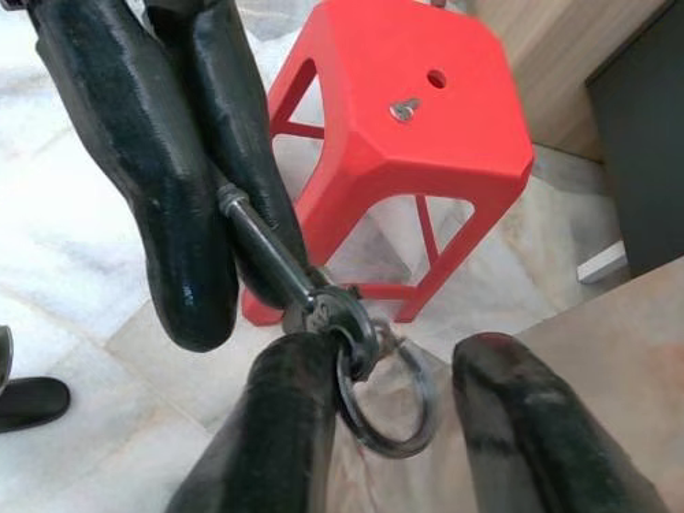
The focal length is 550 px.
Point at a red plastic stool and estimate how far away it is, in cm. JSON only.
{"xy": [423, 112], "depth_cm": 62.5}
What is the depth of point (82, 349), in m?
0.763
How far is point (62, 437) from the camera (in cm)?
71.5
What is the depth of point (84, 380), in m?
0.749
